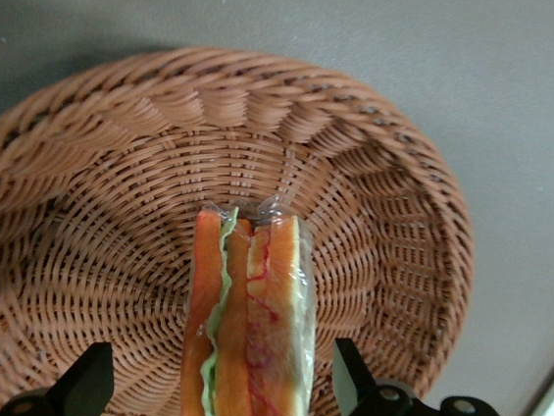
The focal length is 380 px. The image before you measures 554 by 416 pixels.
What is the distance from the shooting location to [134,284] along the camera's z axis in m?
0.219

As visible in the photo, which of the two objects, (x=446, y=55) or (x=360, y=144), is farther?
(x=446, y=55)

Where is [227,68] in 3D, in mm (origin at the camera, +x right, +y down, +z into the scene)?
(-19, -55, 149)

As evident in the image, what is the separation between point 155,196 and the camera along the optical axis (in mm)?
202

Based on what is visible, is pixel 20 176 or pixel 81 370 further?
pixel 20 176

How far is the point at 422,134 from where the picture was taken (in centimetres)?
18.3

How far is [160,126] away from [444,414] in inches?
6.10

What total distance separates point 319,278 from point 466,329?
0.548ft

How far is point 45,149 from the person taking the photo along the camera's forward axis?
150 millimetres

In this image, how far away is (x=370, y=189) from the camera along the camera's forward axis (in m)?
0.221

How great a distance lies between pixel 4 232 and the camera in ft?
0.570

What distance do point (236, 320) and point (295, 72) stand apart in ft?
0.345

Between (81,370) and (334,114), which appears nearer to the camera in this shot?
(81,370)

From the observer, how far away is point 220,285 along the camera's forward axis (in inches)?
6.65

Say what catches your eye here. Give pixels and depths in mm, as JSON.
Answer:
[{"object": "sandwich", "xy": [247, 329], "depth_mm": 156}, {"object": "basket", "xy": [353, 181], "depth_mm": 220}]

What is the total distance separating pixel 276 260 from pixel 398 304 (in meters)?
0.124

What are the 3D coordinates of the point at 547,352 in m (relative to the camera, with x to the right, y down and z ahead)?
(0.262, 0.140, 0.366)

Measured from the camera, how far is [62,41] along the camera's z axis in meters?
0.174
